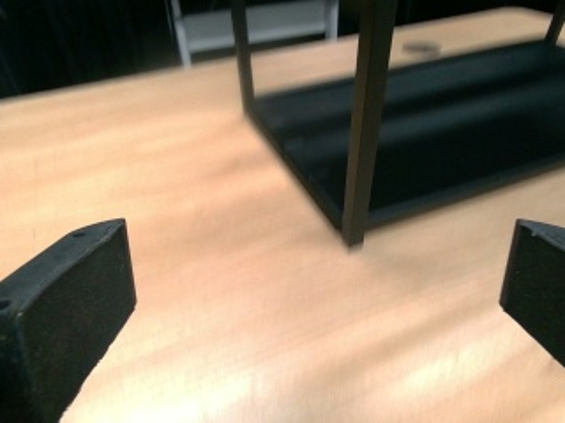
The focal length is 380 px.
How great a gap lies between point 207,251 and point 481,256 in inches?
5.59

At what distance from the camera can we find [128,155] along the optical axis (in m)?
0.29

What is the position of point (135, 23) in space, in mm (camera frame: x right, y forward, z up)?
(-660, 1699, 841)

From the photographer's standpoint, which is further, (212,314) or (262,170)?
(262,170)

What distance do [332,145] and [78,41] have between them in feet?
6.08

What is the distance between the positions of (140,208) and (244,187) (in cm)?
6.6

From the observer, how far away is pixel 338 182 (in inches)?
9.35

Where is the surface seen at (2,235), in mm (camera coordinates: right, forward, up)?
(-164, 221, -14)

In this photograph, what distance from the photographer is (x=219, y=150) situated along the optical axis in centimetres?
28.7

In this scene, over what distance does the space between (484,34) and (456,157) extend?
31.3 cm

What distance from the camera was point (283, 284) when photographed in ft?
0.61

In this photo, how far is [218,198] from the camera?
241 millimetres

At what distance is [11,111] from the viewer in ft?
1.16

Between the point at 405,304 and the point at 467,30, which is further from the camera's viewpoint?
the point at 467,30

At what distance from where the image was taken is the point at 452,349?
0.517ft

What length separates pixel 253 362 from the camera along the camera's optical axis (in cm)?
15.6

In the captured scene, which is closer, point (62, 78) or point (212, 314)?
point (212, 314)
